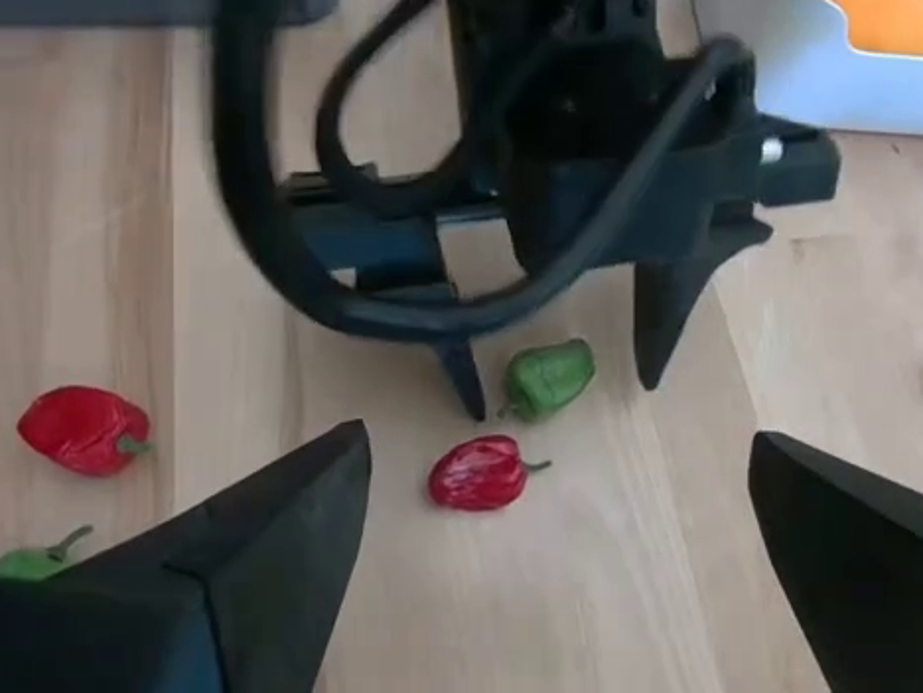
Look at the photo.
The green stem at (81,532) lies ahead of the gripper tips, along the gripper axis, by 8.6 cm.
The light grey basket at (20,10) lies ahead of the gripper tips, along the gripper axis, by 21.7 cm.
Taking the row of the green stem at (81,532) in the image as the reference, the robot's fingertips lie above it.
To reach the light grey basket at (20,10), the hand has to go left.
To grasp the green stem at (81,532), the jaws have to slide left.
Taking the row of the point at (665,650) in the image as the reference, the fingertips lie above it.
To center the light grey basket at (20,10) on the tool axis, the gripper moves 22.5 cm to the left and 9.4 cm up.
